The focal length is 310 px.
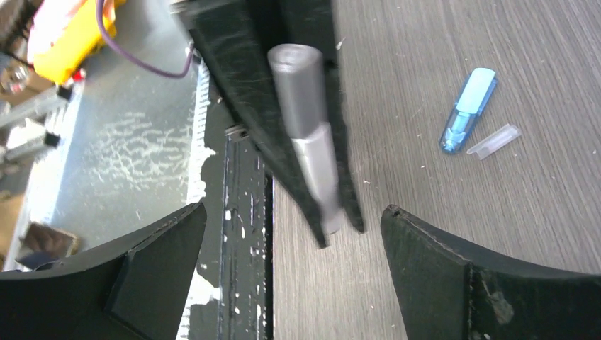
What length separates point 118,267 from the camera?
0.080 m

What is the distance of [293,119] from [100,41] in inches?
29.20

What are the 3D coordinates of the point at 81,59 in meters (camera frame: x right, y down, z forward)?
(-0.470, -0.249, 0.661)

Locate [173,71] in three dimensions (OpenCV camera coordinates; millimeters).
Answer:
(-217, -180, 537)

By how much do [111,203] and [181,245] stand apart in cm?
45.7

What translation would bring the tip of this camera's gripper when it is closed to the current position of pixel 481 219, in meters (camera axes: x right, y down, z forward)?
(0.166, 0.023, 0.119)

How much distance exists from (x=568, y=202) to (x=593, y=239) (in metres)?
0.031

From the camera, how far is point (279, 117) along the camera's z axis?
13.9cm

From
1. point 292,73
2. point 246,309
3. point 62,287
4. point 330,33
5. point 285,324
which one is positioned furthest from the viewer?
point 246,309

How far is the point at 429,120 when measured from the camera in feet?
1.035

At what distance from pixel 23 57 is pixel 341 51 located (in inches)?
89.98

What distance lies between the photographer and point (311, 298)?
1.028 feet

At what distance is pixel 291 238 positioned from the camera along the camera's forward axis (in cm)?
34.4

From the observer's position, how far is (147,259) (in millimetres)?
94

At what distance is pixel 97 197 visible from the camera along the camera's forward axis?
52.1 centimetres

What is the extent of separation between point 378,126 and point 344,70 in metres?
0.092

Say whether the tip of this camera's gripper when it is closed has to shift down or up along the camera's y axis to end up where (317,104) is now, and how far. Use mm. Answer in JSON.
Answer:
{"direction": "up", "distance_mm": 40}

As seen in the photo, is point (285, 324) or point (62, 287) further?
point (285, 324)

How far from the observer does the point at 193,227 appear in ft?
0.443

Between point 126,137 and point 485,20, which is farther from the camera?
point 126,137

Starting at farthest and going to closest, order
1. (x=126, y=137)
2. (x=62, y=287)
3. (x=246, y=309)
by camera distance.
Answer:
(x=126, y=137) > (x=246, y=309) > (x=62, y=287)

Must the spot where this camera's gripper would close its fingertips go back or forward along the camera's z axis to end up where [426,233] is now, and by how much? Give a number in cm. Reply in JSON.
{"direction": "back", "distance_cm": 4.7}

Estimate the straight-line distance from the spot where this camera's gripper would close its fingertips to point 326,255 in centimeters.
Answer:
18.7

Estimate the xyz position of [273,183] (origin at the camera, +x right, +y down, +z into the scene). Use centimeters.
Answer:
(-2.9, 1.1, 37.7)

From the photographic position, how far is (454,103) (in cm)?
30.8

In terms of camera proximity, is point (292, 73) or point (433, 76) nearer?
point (292, 73)

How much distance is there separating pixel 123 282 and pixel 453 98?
32.7 centimetres
